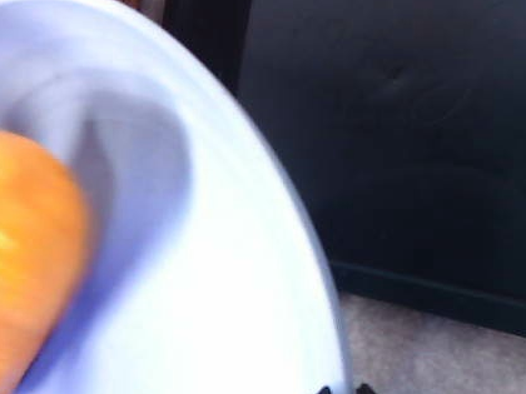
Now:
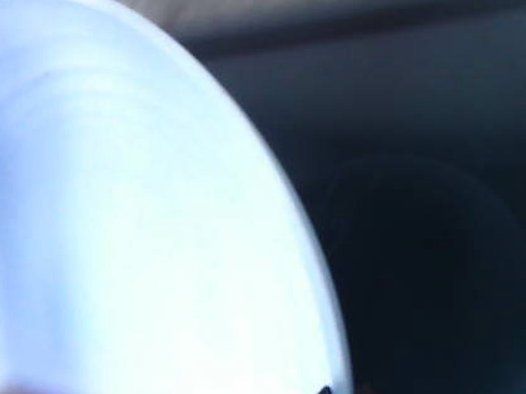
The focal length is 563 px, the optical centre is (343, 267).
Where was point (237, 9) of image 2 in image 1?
out of view
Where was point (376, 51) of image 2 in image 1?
out of view
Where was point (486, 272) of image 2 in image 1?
out of view
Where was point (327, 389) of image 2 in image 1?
on the gripper
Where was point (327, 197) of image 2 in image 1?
[456, 47]
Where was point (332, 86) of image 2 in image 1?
out of view
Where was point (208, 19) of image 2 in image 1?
out of view
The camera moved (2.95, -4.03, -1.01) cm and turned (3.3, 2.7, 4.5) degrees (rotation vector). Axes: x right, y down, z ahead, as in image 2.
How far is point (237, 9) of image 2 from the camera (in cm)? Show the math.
Match in image 1: out of view, so can't triangulate
Estimated depth: about 24.0 cm
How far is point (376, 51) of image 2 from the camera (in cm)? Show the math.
Match in image 1: out of view, so can't triangulate
Estimated depth: about 20.0 cm
